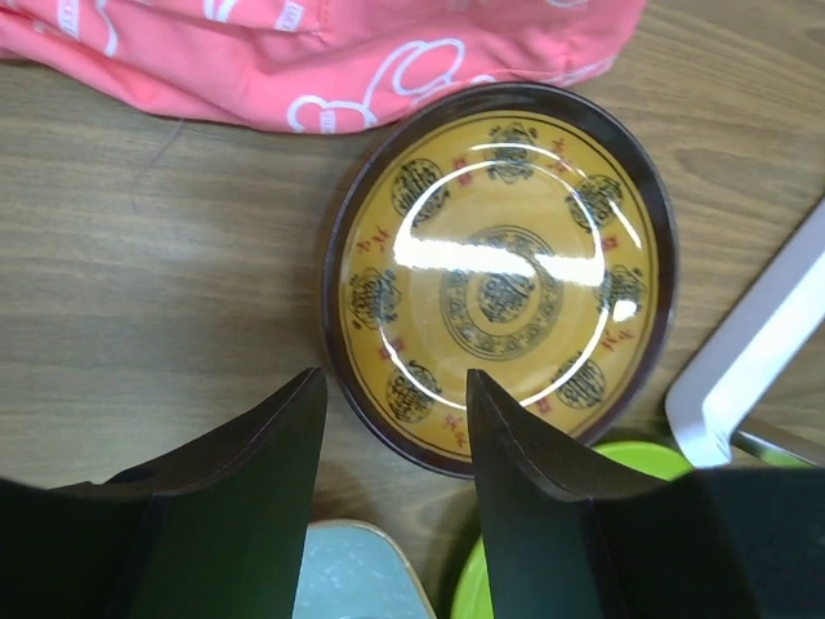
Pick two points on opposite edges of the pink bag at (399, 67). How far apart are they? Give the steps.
Real size: about 17.3 cm
Edges: (53, 67), (610, 67)
Size in the image = 610 - 53 = 557 px
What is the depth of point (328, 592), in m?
0.190
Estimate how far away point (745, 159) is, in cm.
23.6
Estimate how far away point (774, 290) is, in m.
0.239
